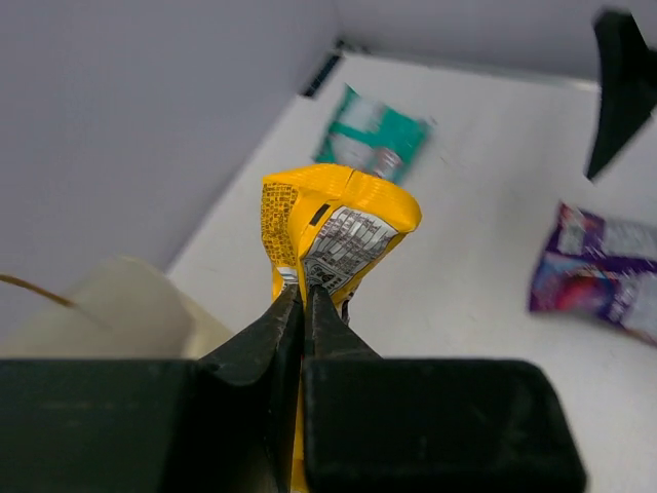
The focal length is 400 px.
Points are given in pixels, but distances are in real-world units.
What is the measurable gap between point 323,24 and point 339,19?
44 mm

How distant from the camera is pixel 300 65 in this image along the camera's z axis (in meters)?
0.695

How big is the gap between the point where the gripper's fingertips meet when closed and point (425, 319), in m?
0.343

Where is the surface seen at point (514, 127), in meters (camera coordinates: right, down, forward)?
(0.263, -0.166, 0.541)

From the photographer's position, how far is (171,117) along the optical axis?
530 millimetres

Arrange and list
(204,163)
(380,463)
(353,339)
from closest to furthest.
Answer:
(380,463)
(353,339)
(204,163)

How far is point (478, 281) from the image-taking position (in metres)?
0.463

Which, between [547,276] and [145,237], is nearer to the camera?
[547,276]

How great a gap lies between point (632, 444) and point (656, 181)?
28.9cm

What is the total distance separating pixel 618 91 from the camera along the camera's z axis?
10.91 inches

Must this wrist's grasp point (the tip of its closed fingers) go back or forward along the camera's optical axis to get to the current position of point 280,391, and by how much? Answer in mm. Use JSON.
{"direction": "back", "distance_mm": 66}

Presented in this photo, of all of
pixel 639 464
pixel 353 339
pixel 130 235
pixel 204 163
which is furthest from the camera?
pixel 204 163

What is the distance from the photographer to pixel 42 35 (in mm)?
386

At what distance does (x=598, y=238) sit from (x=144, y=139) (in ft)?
1.765

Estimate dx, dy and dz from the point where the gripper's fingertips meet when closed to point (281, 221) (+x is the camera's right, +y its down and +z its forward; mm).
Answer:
(-10, -28, 12)

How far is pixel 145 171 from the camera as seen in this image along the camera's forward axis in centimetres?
52.8

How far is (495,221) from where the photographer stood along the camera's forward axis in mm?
491

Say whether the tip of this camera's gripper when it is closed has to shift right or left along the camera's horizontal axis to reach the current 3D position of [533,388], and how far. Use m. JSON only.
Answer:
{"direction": "right", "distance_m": 0.023}

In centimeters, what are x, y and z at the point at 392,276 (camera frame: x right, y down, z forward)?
(8.9, 3.2, 49.8)

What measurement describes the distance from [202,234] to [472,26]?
0.520 metres

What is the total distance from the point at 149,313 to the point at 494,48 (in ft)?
2.014

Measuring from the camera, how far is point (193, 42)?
51.7cm

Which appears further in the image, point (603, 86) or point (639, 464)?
point (639, 464)

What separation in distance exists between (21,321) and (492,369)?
577 millimetres

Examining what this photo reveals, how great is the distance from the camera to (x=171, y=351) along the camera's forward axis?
383mm

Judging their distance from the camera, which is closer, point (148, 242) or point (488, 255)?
point (488, 255)

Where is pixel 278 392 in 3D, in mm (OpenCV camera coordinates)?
(-9, 29, 82)
